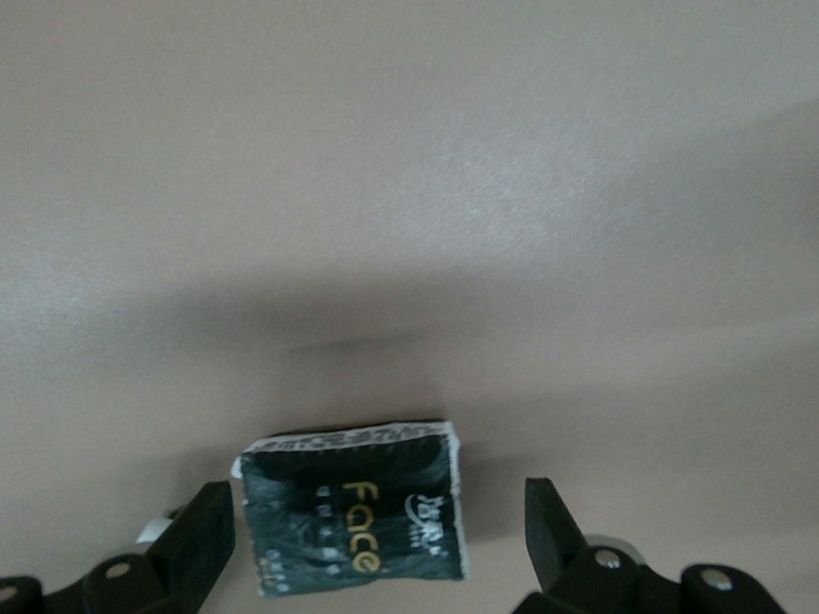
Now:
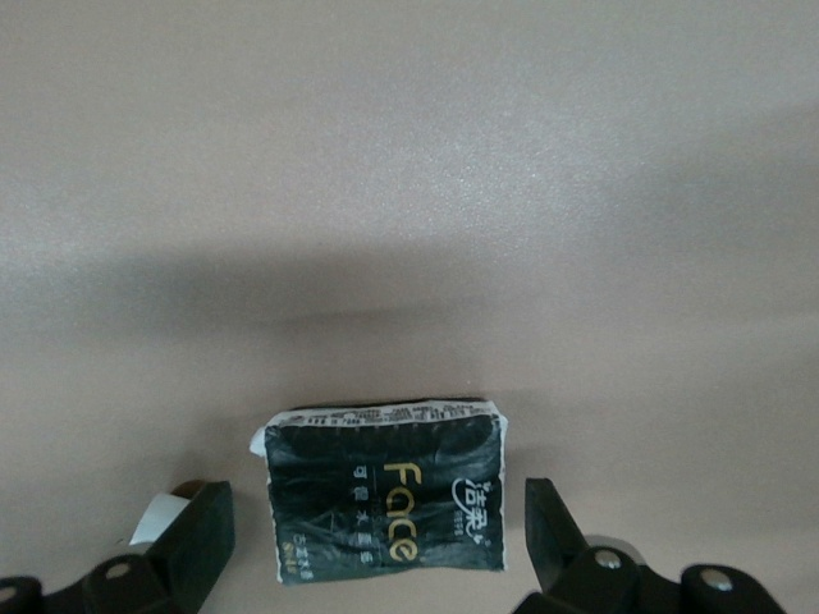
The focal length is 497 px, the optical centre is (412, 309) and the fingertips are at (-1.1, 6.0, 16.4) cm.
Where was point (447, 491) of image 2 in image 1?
[400, 507]
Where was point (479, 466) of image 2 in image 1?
[431, 482]
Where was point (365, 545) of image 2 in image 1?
[331, 559]
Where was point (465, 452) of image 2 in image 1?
[417, 469]
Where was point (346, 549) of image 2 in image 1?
[314, 562]
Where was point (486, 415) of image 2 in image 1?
[437, 434]
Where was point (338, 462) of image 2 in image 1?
[303, 483]
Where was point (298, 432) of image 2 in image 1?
[269, 457]
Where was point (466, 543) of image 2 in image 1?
[423, 554]
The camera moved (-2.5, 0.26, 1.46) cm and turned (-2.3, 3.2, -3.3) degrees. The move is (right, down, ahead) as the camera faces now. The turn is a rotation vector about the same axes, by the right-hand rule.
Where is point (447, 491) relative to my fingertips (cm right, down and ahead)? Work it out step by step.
In image 1: (400, 507)
Lens distortion: small
Without the rotation = (400, 507) rotated by (2.3, -3.2, 3.3) degrees = (362, 483)
Shift in x = 362 - 447 = -85 px
Pixels from centre = 362 - 412 = -50 px
Depth = (focal length × move right - pixels from centre × move ahead) / shift = (497 × (-2.5) - (-50) × 1.46) / (-85) = (-1242.5 - (-73)) / (-85) = -1169.5 / (-85) = 13.8 cm
Right of the camera = (x - centre x) × depth / focal length = (447 - 412) × 13.8 / 497 = 1.0 cm
Down from the camera = (y - centre y) × depth / focal length = (491 - 309) × 13.8 / 497 = 5.1 cm
Offset = (right, down, depth) - fingertips = (1.0, 5.1, 13.8) - (-1.1, 6.0, 16.4) = (2.1, -0.9, -2.6) cm
Between the fingers? maybe
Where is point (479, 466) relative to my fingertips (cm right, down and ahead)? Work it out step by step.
In image 1: (431, 482)
Lens distortion: small
Without the rotation = (431, 482) rotated by (2.3, -3.2, 3.3) degrees = (394, 460)
Shift in x = 394 - 479 = -85 px
Pixels from centre = 394 - 412 = -18 px
Depth = (focal length × move right - pixels from centre × move ahead) / shift = (497 × (-2.5) - (-18) × 1.46) / (-85) = (-1242.5 - (-26.28)) / (-85) = -1216.22 / (-85) = 14.3 cm
Right of the camera = (x - centre x) × depth / focal length = (479 - 412) × 14.3 / 497 = 1.9 cm
Down from the camera = (y - centre y) × depth / focal length = (466 - 309) × 14.3 / 497 = 4.5 cm
Offset = (right, down, depth) - fingertips = (1.9, 4.5, 14.3) - (-1.1, 6.0, 16.4) = (3.0, -1.5, -2.1) cm
Between the fingers? maybe
